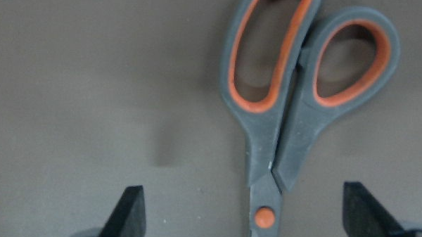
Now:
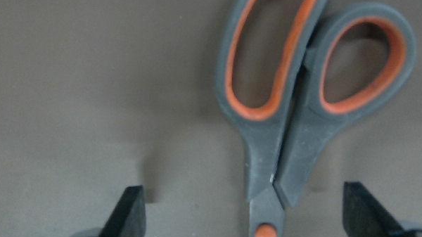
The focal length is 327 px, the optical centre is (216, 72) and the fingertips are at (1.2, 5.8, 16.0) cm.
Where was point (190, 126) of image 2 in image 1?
[196, 116]
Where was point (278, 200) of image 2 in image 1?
[275, 185]
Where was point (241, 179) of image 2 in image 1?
[242, 167]
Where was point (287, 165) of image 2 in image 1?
[284, 153]
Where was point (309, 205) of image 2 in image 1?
[305, 190]
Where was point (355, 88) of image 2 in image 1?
[345, 83]
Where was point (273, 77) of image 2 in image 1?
[271, 73]
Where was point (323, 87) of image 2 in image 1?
[316, 83]
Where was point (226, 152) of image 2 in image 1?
[229, 141]
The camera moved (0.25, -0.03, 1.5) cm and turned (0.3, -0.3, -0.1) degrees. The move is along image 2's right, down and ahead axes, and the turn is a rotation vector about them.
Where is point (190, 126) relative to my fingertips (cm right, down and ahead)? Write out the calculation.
Match in image 1: (196, 116)
Lens distortion: small
Without the rotation = (196, 116) rotated by (-0.3, 0.3, 0.1) degrees = (198, 118)
Disparity in x = 198 − 190 = 8 px, too small to triangulate
Depth ≈ 14.4 cm
Right of the camera = (x − centre x) × depth / focal length = (190 − 216) × 14.4 / 327 = -1.1 cm
Down from the camera = (y − centre y) × depth / focal length = (126 − 72) × 14.4 / 327 = 2.4 cm
From the fingertips = (right, down, depth) − fingertips = (-1.1, 2.4, 14.4) − (1.2, 5.8, 16.0) = (-2.3, -3.4, -1.6) cm
Between the fingers? no
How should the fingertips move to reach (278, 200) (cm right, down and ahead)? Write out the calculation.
Match in image 1: (275, 185)
Lens distortion: small
Without the rotation = (275, 185) rotated by (-0.3, 0.3, 0.1) degrees = (277, 187)
Disparity in y = 187 − 200 = -13 px
Pixels from centre = 187 − 72 = 115 px
Depth = (focal length × move down − pixels from centre × move ahead) / disparity = (327 × (-0.03) − 115 × 1.5) / (-13) = (-9.81 − 172.5) / (-13) = -182.31 / (-13) = 14.0 cm
Right of the camera = (x − centre x) × depth / focal length = (278 − 216) × 14.0 / 327 = 2.7 cm
Down from the camera = (y − centre y) × depth / focal length = (200 − 72) × 14.0 / 327 = 5.5 cm
From the fingertips = (right, down, depth) − fingertips = (2.7, 5.5, 14.0) − (1.2, 5.8, 16.0) = (1.5, -0.3, -2.0) cm
Between the fingers? yes
